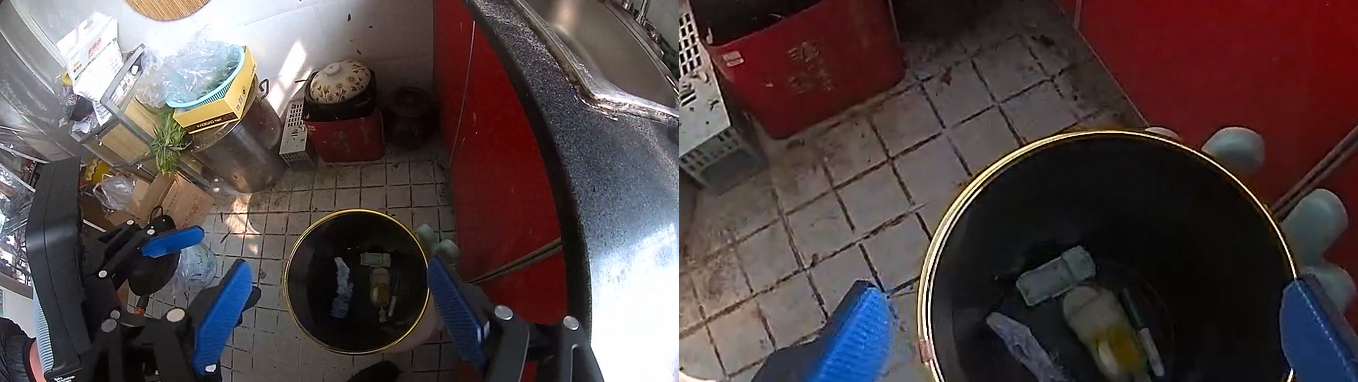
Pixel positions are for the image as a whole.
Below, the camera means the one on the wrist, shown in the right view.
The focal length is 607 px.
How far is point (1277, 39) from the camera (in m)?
0.502
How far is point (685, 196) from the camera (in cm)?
82.4
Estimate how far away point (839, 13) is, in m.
0.771
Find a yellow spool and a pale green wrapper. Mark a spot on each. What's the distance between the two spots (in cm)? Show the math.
Yellow spool: at (1109, 329), depth ≈ 57.1 cm
Pale green wrapper: at (1058, 277), depth ≈ 59.1 cm
Offset in the image plane ≈ 6.9 cm
Depth offset = 59.1 - 57.1 = 2.0 cm
Straight-line distance = √(offset in the image plane² + depth offset²) = √(6.9² + 2.0²) = 7.2 cm
